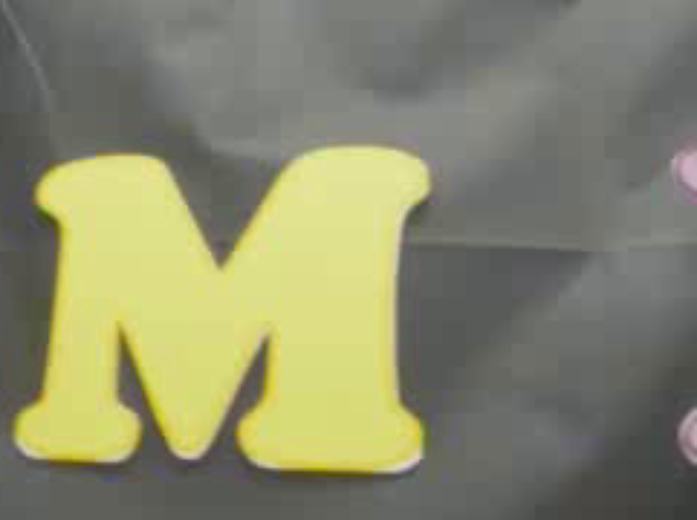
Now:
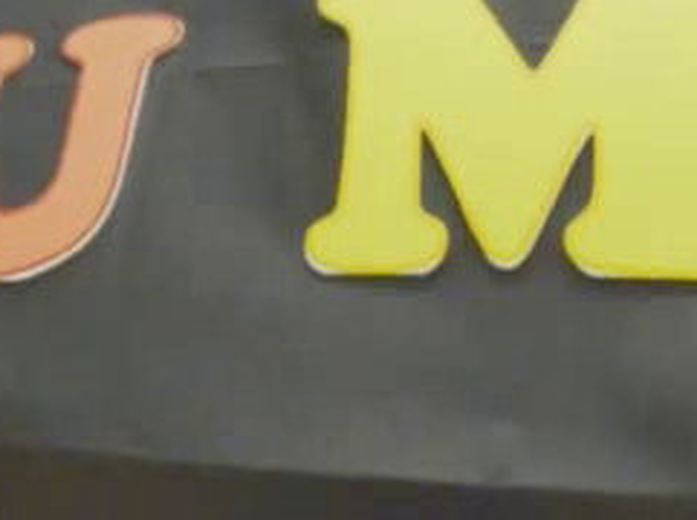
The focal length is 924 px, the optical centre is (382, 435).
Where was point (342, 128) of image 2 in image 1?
[51, 320]
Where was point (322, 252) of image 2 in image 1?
[30, 437]
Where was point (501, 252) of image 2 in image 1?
[183, 444]
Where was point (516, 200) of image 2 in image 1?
[197, 395]
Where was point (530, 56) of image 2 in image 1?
[219, 254]
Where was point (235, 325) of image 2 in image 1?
out of view
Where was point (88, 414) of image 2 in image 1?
out of view
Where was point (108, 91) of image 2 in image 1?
out of view
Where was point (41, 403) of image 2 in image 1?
out of view
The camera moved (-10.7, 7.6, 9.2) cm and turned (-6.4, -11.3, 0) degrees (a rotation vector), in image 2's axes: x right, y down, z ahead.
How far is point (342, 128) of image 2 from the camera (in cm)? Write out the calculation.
Same point in image 1: (51, 320)
Lens distortion: too large to triangulate
Depth ≈ 73.5 cm
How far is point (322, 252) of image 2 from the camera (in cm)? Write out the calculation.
Same point in image 1: (30, 437)
Lens distortion: too large to triangulate
Depth ≈ 73.4 cm
